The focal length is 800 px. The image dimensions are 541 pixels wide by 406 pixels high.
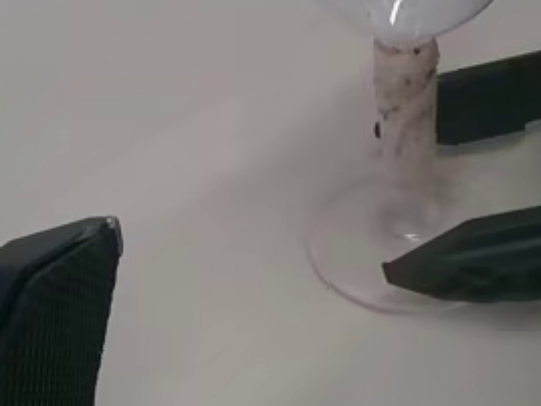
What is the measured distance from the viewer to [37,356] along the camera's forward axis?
76mm

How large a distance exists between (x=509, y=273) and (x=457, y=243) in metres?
0.02

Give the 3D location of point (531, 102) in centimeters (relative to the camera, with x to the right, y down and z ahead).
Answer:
(9.5, -3.7, 28.3)

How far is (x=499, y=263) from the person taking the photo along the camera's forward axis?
0.22 m

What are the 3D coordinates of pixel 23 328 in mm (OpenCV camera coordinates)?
(-22, 11, 74)

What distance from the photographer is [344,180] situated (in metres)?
0.29

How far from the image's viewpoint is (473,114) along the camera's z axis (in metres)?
0.28

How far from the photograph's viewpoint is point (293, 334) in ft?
0.80

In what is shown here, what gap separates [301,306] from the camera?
0.25 m

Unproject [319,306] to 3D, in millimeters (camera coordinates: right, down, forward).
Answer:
(16, 32, 251)

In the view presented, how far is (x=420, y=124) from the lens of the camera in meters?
0.23

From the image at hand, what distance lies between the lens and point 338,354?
236mm

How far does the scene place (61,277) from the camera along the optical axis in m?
0.08
